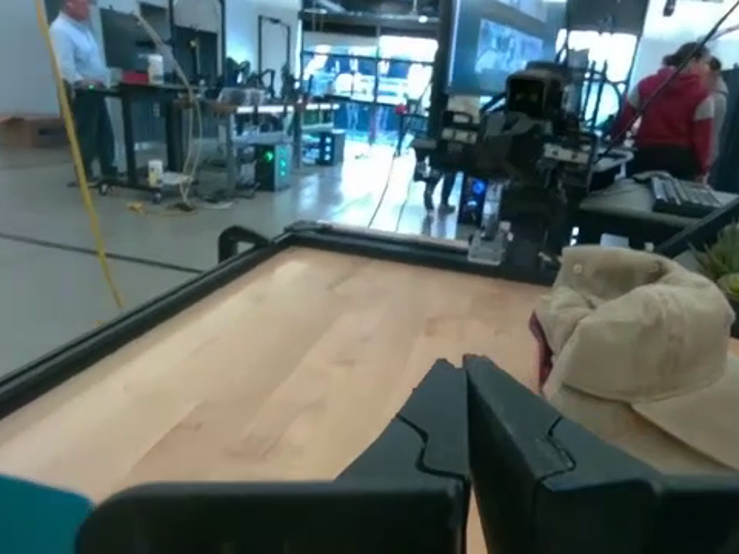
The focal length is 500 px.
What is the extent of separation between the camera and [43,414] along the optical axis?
37.8 centimetres

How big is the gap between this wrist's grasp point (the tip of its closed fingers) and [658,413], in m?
0.210

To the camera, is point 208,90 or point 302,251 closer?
point 302,251

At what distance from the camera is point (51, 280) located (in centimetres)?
273.9

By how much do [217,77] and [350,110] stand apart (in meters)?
1.311

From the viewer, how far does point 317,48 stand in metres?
5.197

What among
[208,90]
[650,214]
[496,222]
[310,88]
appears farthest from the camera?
[310,88]

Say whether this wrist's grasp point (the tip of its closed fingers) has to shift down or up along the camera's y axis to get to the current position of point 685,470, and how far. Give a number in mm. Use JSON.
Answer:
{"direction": "down", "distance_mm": 84}

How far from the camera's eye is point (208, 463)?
1.104 ft

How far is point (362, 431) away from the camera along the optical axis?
14.84 inches

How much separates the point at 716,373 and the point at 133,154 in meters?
4.949

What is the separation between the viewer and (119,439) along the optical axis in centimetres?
35.6

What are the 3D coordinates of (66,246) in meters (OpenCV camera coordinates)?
(-1.866, -0.184, 3.232)

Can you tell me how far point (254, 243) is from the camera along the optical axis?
2.426ft

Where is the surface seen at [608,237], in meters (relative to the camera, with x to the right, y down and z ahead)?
(0.518, -0.085, 1.039)

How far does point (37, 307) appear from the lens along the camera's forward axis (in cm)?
244.8

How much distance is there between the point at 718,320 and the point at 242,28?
215.81 inches

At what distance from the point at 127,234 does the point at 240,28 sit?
2570mm

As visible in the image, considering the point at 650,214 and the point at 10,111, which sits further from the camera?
the point at 10,111

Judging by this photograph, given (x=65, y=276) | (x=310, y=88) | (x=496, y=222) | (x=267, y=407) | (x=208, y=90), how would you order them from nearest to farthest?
(x=267, y=407)
(x=496, y=222)
(x=65, y=276)
(x=208, y=90)
(x=310, y=88)

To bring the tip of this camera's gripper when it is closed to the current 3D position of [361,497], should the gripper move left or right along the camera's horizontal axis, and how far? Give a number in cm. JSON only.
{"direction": "left", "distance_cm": 2.0}

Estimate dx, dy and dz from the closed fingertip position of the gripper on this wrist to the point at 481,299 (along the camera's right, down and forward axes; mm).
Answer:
(128, 9, 536)

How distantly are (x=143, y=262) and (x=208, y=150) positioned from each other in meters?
2.174

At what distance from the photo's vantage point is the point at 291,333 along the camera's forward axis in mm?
522

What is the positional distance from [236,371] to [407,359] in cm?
15.7

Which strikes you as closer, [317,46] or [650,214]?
[650,214]

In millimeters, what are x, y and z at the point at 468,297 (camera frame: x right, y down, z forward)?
(131, 27, 647)
